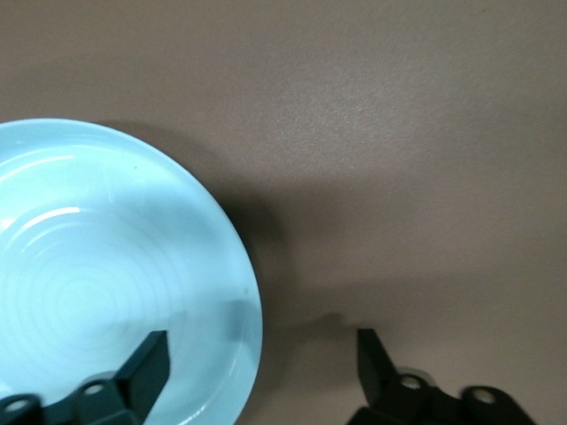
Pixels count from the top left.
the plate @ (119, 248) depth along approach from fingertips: 1.3 centimetres.
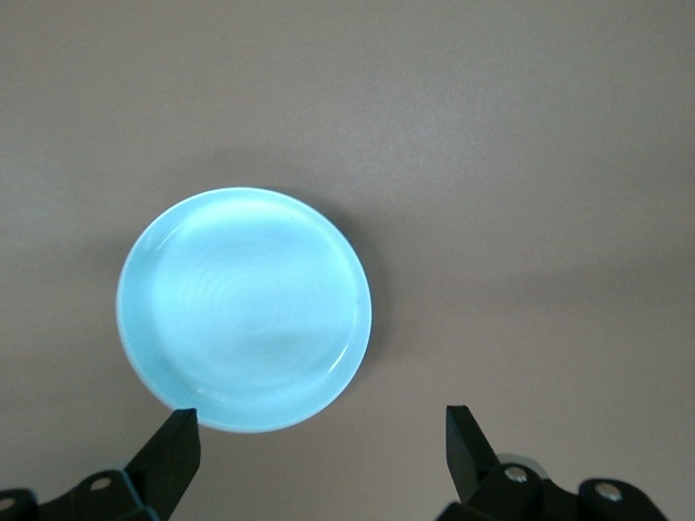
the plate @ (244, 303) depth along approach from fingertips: 16.4 centimetres.
